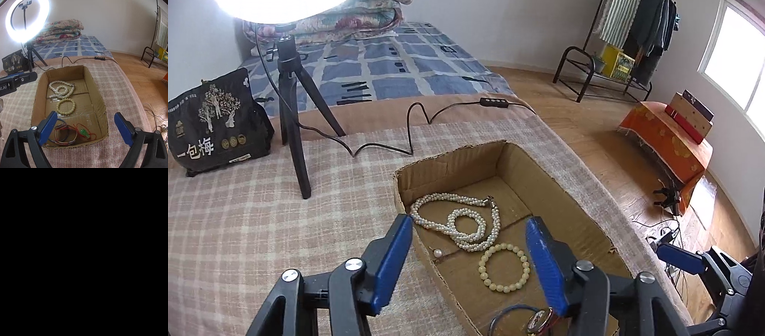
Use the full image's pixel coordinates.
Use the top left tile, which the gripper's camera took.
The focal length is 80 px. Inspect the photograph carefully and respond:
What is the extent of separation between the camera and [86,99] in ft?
0.85

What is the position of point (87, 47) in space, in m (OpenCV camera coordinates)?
(0.037, -0.370, 0.743)

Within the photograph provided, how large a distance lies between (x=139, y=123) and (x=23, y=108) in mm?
410

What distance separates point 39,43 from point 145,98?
4.900 feet

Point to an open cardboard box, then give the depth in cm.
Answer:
[98, 93], 20.6 cm

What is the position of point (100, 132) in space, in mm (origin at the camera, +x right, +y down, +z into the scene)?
(44, 125, 176)

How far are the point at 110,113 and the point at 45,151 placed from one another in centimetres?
22.1

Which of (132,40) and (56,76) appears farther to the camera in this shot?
(132,40)

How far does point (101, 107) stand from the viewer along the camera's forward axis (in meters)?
0.19

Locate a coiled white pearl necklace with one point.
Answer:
(61, 89)

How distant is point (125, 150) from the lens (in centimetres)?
13.4

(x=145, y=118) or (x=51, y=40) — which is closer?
(x=145, y=118)

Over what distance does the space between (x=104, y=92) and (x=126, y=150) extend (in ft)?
0.70

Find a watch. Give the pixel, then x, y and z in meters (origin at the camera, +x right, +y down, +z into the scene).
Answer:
[65,134], at (-0.049, 0.129, 0.171)

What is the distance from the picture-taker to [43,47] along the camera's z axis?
0.83 m

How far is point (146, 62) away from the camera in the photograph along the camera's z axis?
1256mm

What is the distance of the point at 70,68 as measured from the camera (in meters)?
0.30

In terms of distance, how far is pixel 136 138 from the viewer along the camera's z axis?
0.05m

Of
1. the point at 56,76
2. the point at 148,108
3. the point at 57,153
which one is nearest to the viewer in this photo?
the point at 57,153

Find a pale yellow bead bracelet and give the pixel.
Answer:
(66,106)

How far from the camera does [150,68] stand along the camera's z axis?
1166mm
